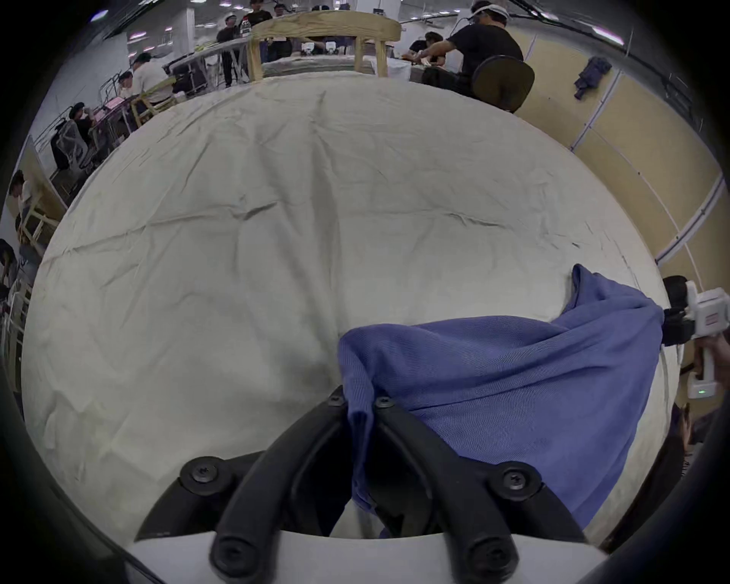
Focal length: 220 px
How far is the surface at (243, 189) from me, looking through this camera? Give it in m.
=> 0.145 m
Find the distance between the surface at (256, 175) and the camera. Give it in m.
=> 0.154 m
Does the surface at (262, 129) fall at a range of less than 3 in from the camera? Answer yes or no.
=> No
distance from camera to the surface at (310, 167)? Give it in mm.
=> 163 mm
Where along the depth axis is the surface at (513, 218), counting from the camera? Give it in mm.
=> 168 mm
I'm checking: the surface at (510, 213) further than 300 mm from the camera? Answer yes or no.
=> No
